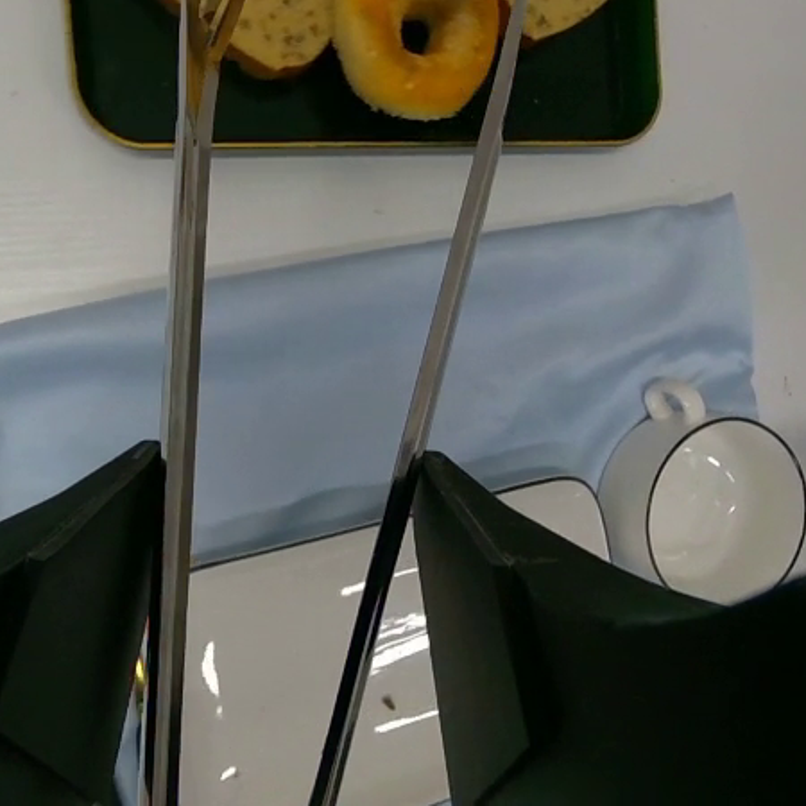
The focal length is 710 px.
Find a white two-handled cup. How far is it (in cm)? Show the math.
Location: (703, 497)
Endpoints: (612, 455), (800, 549)
Size in pixels = sqrt((800 - 612)**2 + (549 - 455)**2) = 210 px
Physical size ~ 11.5 cm
Depth = focal length * physical size / size in pixels = 710 * 11.5 / 210 = 38.9 cm
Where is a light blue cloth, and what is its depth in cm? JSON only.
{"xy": [591, 308], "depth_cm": 39.3}
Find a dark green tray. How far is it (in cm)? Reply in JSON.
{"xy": [588, 85], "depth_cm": 39.7}
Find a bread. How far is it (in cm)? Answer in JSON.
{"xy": [282, 34], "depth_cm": 32.8}
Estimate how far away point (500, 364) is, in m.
0.39
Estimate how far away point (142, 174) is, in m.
0.34
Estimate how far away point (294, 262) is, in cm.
36.1
